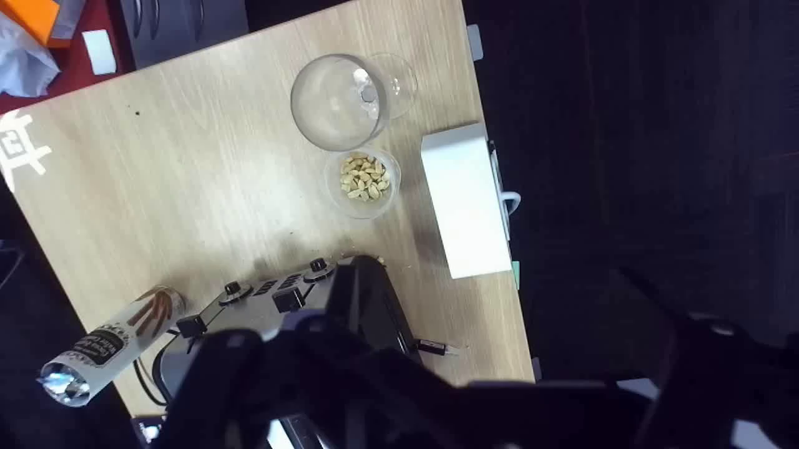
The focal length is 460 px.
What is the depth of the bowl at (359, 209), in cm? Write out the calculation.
Physical span ≈ 10.7 cm
Edge pixels: (323, 183), (400, 183)
Apparent span = 400 − 323 = 77 px
Depth = focal length × physical span / apparent span = 460 × 10.7 / 77 = 63.9 cm
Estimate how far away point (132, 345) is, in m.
0.647
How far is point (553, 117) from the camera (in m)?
1.369
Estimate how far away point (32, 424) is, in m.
2.180
